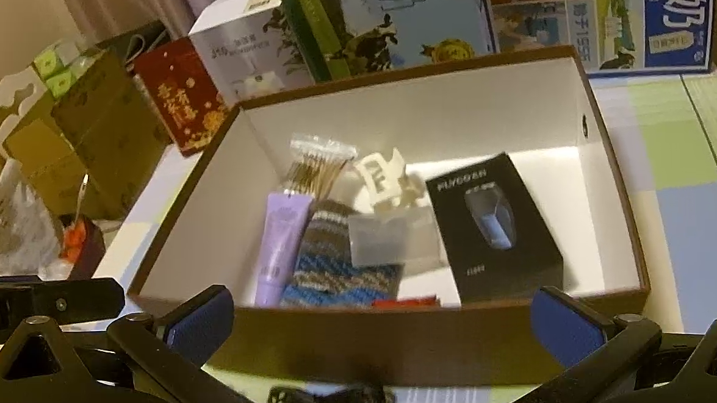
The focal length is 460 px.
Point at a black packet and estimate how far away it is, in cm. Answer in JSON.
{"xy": [500, 247], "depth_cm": 32.2}
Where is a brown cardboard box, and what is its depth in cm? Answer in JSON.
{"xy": [104, 131], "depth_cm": 110.7}
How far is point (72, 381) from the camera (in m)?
0.06
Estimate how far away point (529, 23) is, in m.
0.48
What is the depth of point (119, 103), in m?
1.19
